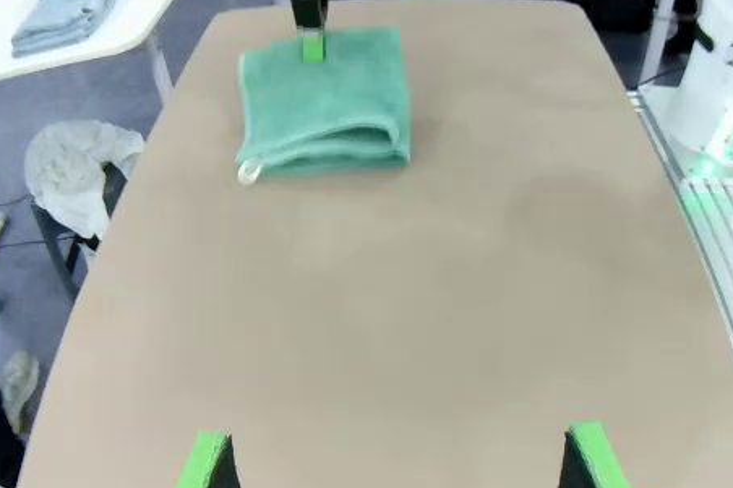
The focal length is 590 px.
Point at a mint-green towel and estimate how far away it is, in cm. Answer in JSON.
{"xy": [333, 115], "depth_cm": 57.8}
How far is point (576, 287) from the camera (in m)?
0.501
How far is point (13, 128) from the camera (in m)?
2.267
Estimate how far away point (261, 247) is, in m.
0.540
